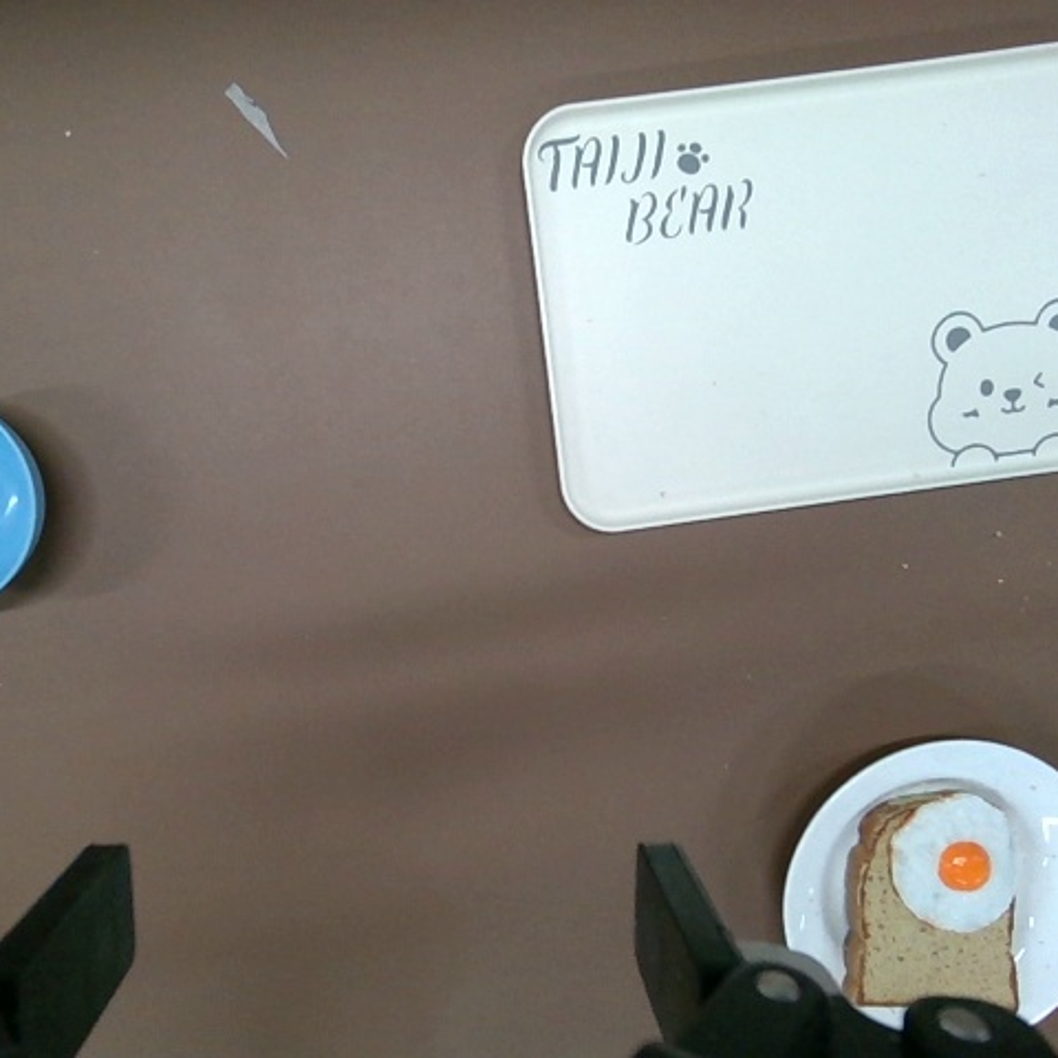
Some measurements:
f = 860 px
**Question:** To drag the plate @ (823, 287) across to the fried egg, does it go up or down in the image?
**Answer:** down

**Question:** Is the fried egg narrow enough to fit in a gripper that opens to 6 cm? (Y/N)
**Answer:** N

